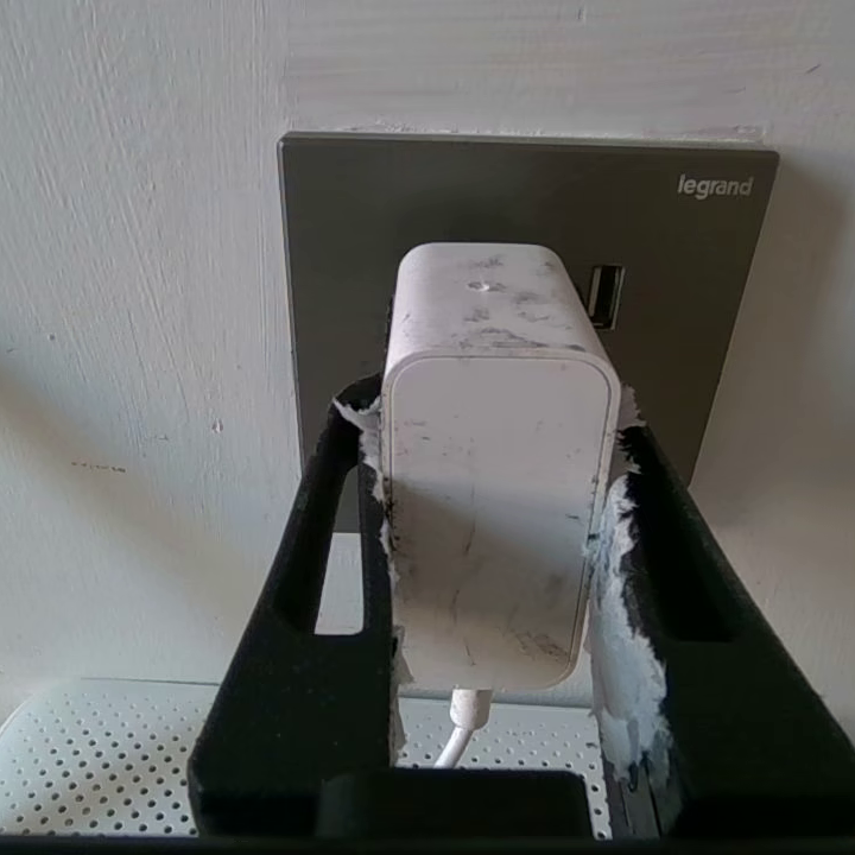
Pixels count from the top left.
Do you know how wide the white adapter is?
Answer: 2.9 cm
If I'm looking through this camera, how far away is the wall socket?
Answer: 14.5 cm
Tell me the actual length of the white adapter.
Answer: 7.0 cm
